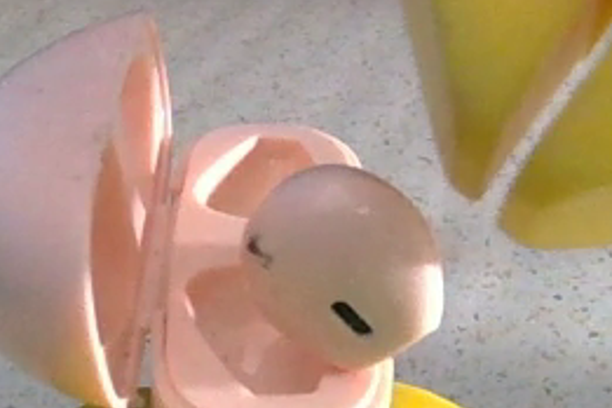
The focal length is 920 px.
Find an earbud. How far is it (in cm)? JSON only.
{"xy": [338, 252], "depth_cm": 6.5}
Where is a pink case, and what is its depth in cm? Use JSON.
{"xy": [94, 247], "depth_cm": 7.0}
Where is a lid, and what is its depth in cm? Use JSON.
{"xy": [57, 162], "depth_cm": 7.0}
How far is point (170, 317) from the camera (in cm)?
7.5
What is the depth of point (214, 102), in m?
0.523
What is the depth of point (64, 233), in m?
0.065
